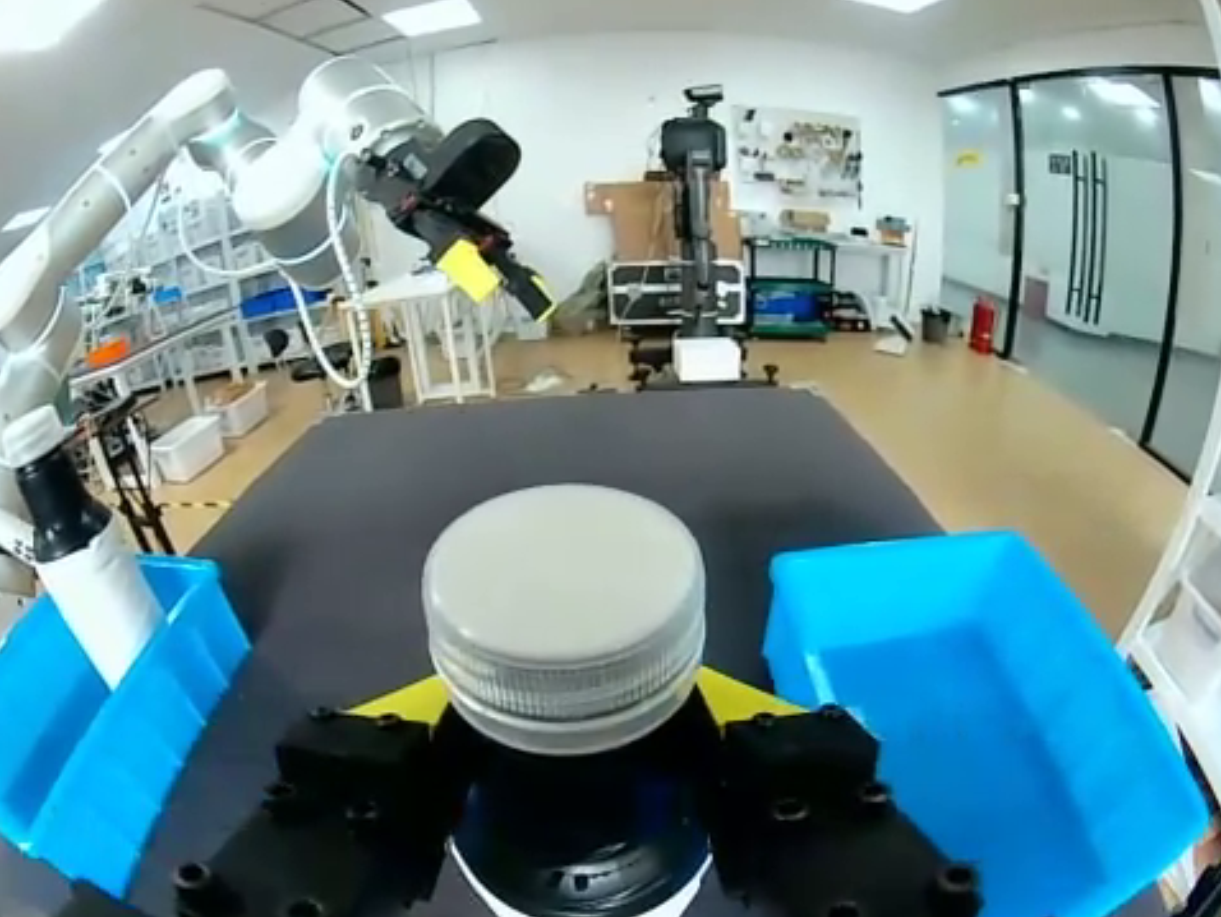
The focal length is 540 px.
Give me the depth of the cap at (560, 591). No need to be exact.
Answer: 3 in
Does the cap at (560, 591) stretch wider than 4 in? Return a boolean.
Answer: False
